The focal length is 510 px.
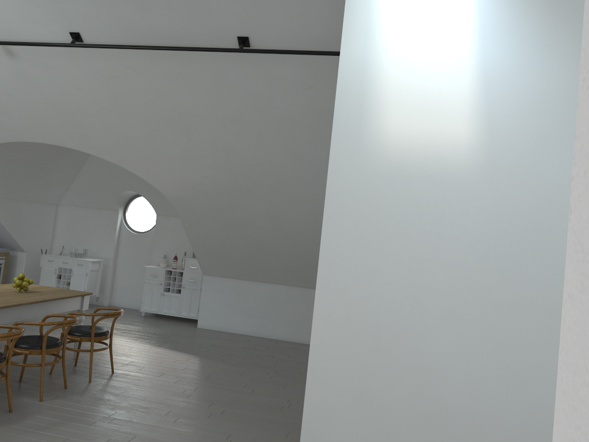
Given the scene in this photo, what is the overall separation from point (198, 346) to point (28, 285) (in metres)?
2.64

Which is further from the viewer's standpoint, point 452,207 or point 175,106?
point 175,106

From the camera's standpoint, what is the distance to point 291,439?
14.4 ft

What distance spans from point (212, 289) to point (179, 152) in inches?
122

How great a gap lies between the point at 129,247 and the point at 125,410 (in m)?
5.81

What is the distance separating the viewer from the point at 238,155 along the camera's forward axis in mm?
6388

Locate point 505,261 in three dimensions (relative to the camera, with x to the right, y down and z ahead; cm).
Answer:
(130, 34, 315)

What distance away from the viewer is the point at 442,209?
3.25m

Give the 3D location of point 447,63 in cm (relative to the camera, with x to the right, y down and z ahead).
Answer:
(100, -92, 331)

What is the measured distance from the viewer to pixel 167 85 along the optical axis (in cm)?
576

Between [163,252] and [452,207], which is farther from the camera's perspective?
[163,252]

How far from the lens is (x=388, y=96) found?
3372 mm

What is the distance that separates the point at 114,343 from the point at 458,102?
5801 mm

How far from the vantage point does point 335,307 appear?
3328mm

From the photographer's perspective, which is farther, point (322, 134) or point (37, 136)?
point (37, 136)

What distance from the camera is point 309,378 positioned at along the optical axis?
131 inches

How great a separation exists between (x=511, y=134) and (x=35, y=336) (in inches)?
184

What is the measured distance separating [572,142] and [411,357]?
5.43ft

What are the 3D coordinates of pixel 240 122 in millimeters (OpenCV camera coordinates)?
(-628, -974, 5958)

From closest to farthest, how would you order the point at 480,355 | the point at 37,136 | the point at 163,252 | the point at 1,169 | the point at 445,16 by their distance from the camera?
the point at 480,355, the point at 445,16, the point at 37,136, the point at 1,169, the point at 163,252

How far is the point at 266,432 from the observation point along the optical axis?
450 cm

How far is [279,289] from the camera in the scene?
8.59 metres

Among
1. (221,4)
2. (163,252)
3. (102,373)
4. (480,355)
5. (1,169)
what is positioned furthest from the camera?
(163,252)
